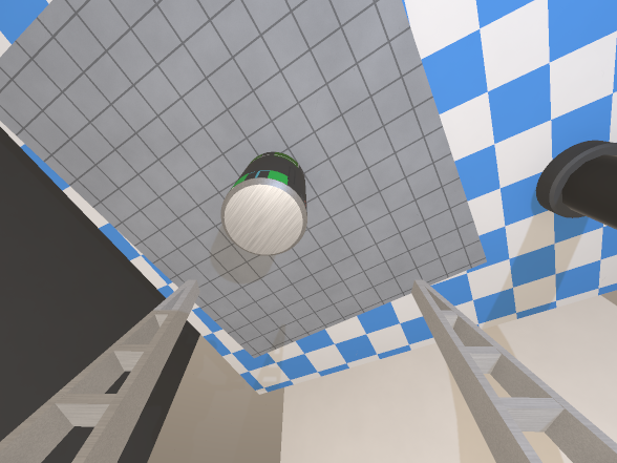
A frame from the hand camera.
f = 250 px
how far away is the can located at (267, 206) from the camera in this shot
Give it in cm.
20.6 cm.

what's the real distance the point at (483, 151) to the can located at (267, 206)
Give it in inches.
10.5 in.

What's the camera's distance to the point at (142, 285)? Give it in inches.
26.3 in.

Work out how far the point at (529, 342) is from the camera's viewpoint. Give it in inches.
20.3 in.

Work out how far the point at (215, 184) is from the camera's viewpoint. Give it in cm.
30.8 cm.

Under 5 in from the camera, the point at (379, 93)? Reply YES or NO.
NO.

